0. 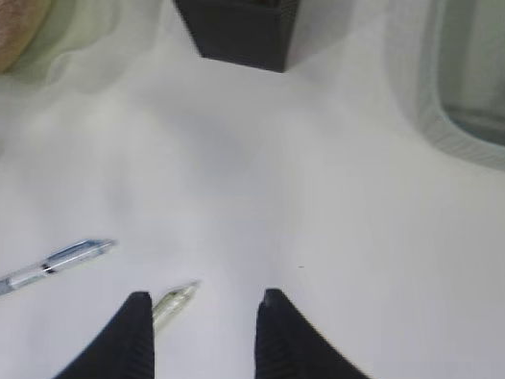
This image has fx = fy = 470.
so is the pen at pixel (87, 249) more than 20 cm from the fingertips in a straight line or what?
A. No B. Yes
B
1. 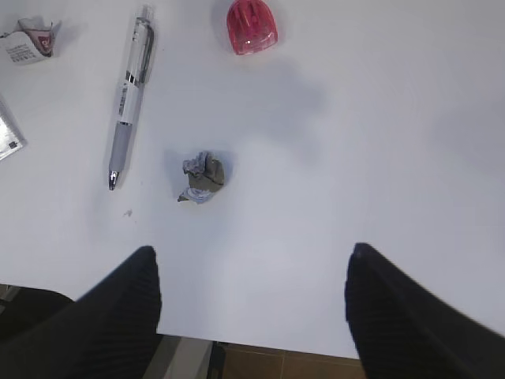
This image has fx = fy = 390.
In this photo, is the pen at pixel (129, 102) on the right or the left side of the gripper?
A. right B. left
B
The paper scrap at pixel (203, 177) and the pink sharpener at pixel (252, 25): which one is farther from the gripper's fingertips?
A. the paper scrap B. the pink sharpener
B
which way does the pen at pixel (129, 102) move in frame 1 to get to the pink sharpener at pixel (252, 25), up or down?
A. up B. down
A
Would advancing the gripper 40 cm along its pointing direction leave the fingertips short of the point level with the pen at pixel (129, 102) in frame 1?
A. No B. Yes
A
